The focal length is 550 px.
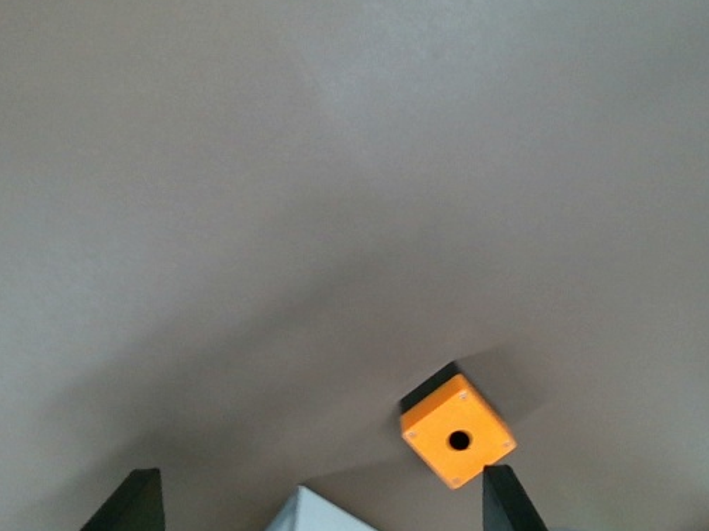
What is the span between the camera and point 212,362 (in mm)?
543

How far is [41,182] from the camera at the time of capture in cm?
50.2

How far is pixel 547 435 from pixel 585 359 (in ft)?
0.298

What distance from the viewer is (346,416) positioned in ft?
1.822

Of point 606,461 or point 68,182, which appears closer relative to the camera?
point 68,182

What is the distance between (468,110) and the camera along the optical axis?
47.8 centimetres

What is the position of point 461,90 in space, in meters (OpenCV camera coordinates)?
(0.093, -0.151, 0.474)

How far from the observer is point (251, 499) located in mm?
583

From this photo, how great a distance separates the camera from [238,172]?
496mm

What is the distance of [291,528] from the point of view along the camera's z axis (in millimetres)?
521

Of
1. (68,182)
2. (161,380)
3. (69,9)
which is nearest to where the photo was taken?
(69,9)

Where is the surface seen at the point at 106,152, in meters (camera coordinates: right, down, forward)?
(-0.224, -0.102, 0.494)

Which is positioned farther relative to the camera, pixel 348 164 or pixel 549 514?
pixel 549 514

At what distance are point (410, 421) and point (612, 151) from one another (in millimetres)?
304

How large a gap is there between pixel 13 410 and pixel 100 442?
0.094 meters

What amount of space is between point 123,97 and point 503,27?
334mm

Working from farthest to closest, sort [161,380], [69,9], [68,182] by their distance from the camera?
[161,380] → [68,182] → [69,9]

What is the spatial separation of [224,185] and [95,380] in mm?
245

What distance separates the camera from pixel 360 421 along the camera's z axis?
557 mm

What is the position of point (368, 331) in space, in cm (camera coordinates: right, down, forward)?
(1.4, 6.5, 53.2)

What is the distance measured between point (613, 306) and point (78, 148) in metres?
0.521

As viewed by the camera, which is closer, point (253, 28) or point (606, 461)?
point (253, 28)

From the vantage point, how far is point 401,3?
45.7 cm
